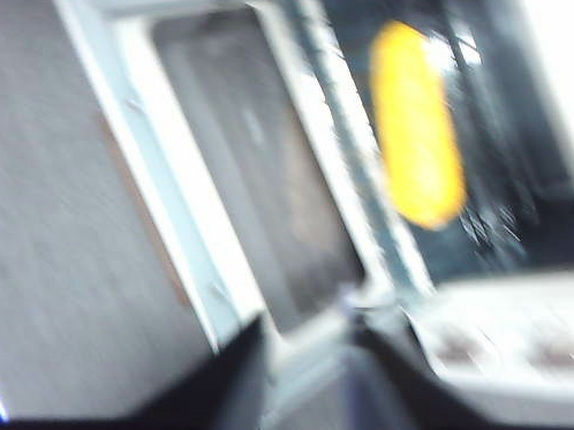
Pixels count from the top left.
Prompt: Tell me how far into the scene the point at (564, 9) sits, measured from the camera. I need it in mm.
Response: 247 millimetres

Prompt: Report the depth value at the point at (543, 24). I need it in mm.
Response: 248 millimetres

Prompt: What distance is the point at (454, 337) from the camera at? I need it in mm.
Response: 372 millimetres

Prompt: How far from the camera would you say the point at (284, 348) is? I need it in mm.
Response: 370 millimetres

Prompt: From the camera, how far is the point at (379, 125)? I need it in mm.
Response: 358 millimetres

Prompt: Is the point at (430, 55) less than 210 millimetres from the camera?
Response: Nope

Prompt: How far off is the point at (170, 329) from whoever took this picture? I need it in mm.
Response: 334 millimetres

